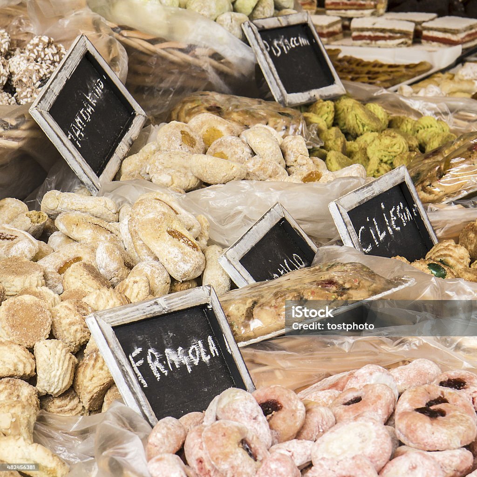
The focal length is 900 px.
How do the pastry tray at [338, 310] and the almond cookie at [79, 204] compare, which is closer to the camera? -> the pastry tray
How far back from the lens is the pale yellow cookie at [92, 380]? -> 74.5 centimetres
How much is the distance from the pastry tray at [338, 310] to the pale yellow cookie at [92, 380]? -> 22.2 centimetres
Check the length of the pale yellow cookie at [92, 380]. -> 4.9 centimetres
